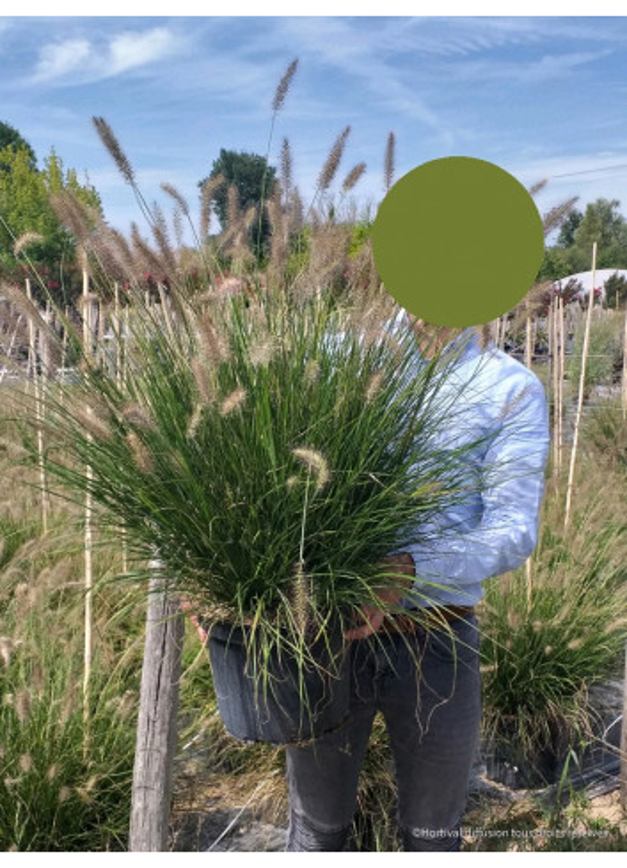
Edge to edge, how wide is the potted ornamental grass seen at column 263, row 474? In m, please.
0.80m.
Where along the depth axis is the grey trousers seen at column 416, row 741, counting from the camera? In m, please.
2.97m.
